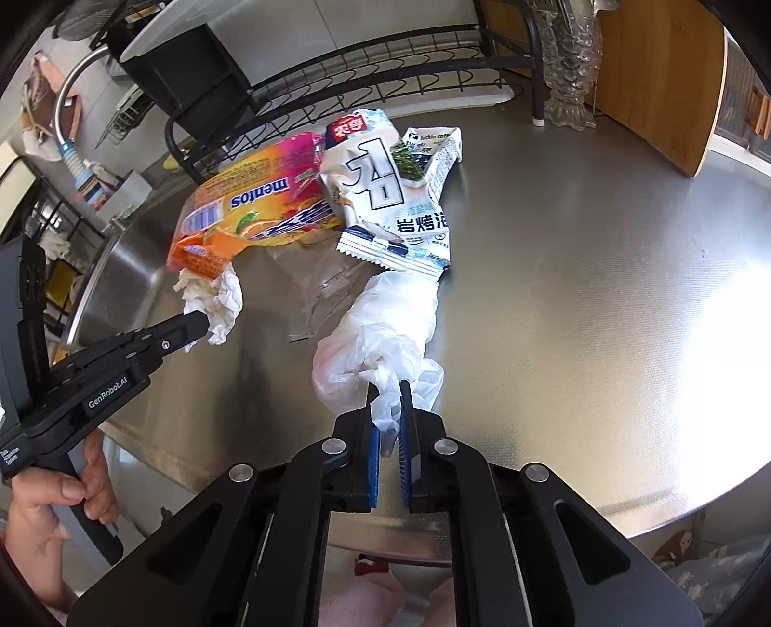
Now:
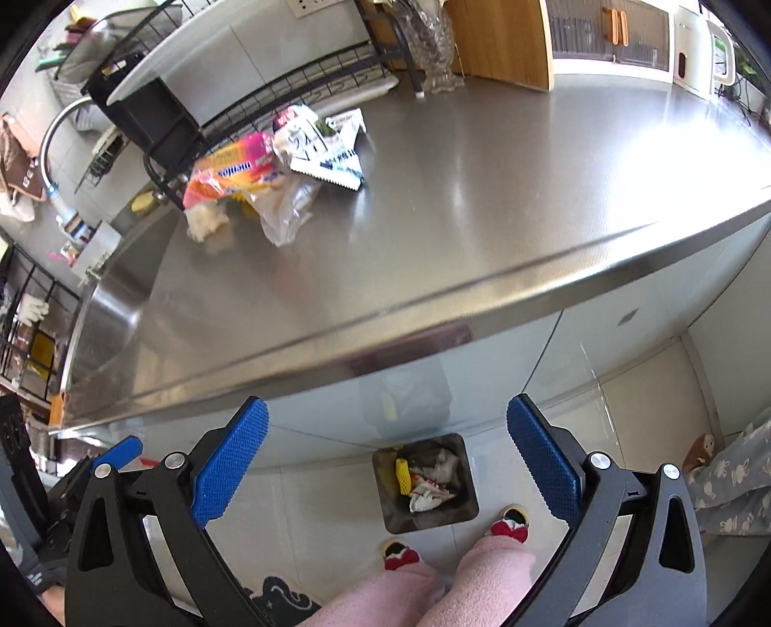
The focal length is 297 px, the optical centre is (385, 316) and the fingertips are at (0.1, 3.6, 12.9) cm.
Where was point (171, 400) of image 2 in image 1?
[166, 470]
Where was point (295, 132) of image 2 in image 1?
[358, 156]
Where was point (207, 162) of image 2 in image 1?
[216, 183]
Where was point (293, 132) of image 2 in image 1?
[355, 155]
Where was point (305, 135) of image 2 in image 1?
[372, 166]
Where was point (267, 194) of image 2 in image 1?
[296, 252]
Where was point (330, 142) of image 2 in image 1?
[411, 188]
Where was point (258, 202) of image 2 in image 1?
[282, 261]
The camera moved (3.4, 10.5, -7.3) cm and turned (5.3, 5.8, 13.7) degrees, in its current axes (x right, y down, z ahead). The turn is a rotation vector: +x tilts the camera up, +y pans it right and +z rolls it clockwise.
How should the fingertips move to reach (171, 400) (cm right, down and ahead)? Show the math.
Same point in image 1: (166, 470)
Lens distortion: too large to triangulate
Depth by eye: about 20.9 cm
Right of the camera: about -19.3 cm
Down from the camera: about 7.5 cm
From the fingertips = (right, down, depth) - fingertips = (-19.3, 7.5, 20.9) - (0.1, 3.6, 12.9) = (-19.4, 3.9, 8.0) cm
Between the fingers? no
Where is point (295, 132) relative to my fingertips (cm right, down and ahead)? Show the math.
Same point in image 1: (358, 156)
Lens distortion: too large to triangulate
Depth by eye: about 23.6 cm
Right of the camera: about -8.6 cm
Down from the camera: about -17.7 cm
From the fingertips = (right, down, depth) - fingertips = (-8.6, -17.7, 23.6) - (0.1, 3.6, 12.9) = (-8.7, -21.3, 10.7) cm
Between the fingers? no
